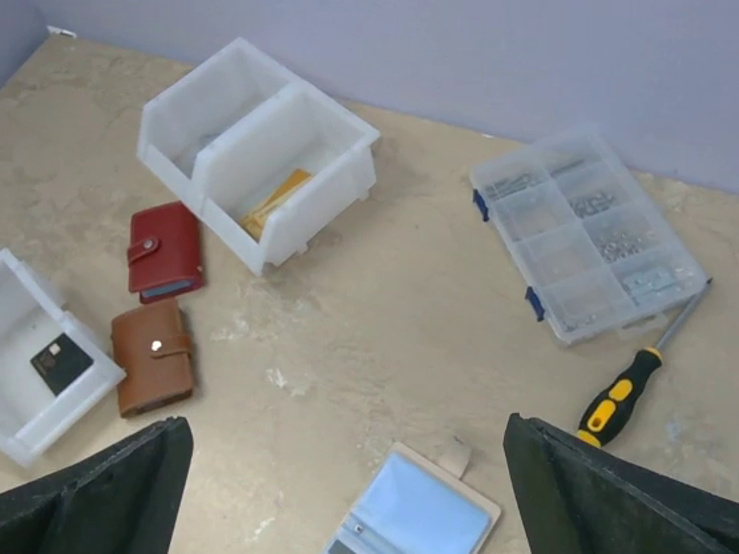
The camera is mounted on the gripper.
Query: whats closer to the camera the point at (356,100) or the point at (633,340)
Result: point at (633,340)
Query: distance camera the point at (234,191)
Answer in m.
Result: 0.641
Query: Checking: how far is the point at (495,39) from my camera right now? Answer in m.
Result: 0.555
Query: Find the depth of the point at (9,294). Answer in m.
Result: 0.598
Query: What's the depth to the point at (101,377)? Answer in m.
Result: 0.531
Query: Estimate the distance from the camera to the point at (52,397). Answer in m.
Result: 0.568
